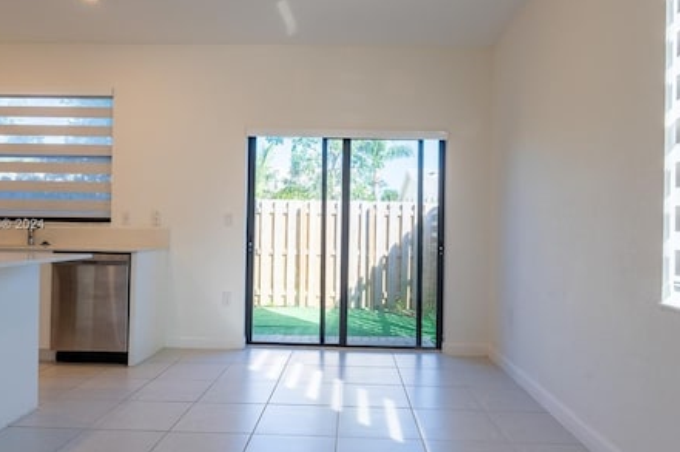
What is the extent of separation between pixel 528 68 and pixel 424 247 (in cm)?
174

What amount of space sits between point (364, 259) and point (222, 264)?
128 centimetres

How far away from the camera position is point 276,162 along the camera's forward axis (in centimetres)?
431

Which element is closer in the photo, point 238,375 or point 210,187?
point 238,375

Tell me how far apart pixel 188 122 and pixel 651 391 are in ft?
12.5

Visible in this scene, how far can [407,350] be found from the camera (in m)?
4.19

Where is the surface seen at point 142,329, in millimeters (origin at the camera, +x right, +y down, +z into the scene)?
(-1598, 836, 3779)

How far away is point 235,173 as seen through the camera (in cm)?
416

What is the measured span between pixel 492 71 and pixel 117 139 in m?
3.38

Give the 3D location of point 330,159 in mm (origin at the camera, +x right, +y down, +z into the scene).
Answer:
(-86, -610, 4292)

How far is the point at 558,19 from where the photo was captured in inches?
109

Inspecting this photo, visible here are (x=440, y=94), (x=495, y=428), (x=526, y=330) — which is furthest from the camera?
(x=440, y=94)

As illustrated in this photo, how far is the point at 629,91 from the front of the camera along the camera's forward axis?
6.60ft

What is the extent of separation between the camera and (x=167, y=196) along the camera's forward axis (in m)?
4.15

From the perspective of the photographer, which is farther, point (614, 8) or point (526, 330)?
point (526, 330)

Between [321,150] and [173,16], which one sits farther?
[321,150]

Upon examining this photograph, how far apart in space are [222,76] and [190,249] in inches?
61.8

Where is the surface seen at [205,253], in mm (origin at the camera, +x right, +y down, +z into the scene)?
(-1195, 247, 4154)

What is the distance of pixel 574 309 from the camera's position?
2.49 metres

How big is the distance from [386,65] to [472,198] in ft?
4.63

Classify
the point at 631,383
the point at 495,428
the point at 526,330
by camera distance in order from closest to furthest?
1. the point at 631,383
2. the point at 495,428
3. the point at 526,330

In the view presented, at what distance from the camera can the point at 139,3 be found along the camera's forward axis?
3404 mm

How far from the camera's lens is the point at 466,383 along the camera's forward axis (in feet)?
10.8
